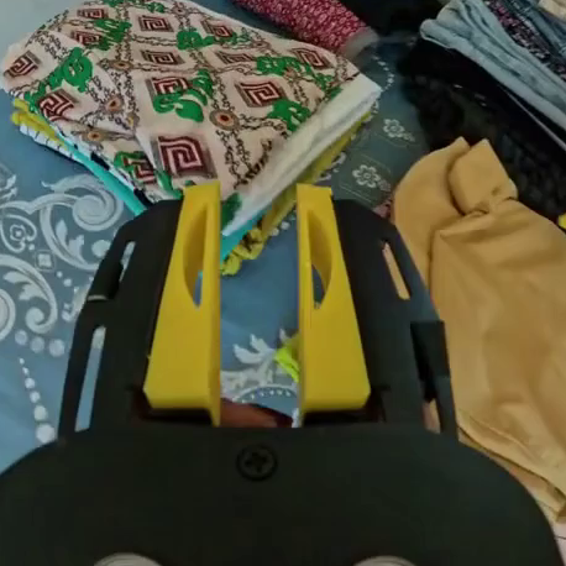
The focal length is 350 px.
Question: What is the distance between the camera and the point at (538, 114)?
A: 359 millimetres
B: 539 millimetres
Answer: A

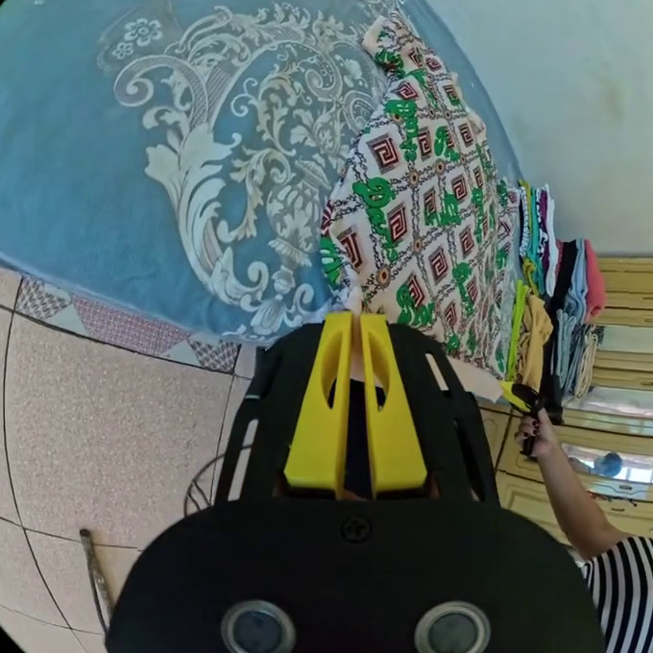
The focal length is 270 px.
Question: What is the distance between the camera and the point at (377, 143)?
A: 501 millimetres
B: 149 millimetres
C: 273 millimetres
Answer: C

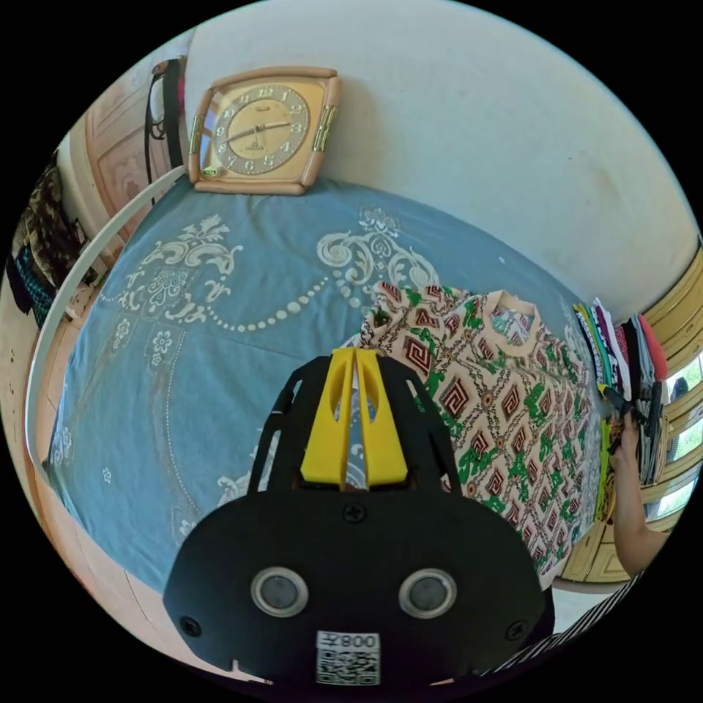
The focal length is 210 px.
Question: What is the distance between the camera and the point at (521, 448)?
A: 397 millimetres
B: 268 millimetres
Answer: B

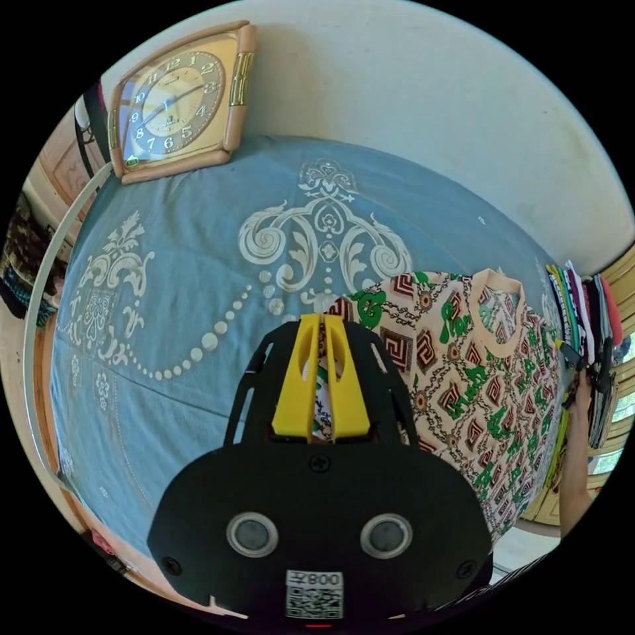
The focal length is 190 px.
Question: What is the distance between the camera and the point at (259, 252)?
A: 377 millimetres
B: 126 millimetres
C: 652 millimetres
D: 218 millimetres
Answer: D

